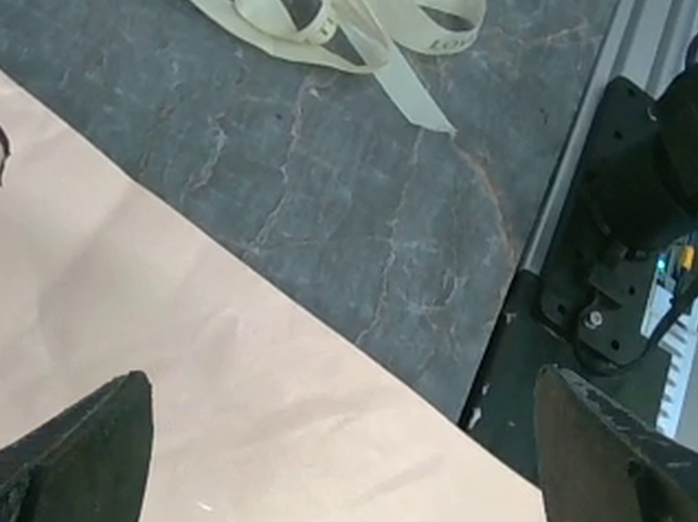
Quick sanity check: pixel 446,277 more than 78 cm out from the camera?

No.

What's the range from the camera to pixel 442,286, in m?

Roughly 0.471 m.

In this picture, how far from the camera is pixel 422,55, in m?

0.522 m, roughly.

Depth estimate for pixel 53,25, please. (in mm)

Approximately 424 mm.

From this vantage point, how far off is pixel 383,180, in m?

Somewhere near 0.478 m.

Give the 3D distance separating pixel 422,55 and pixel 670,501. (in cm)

Approximately 45.7 cm.

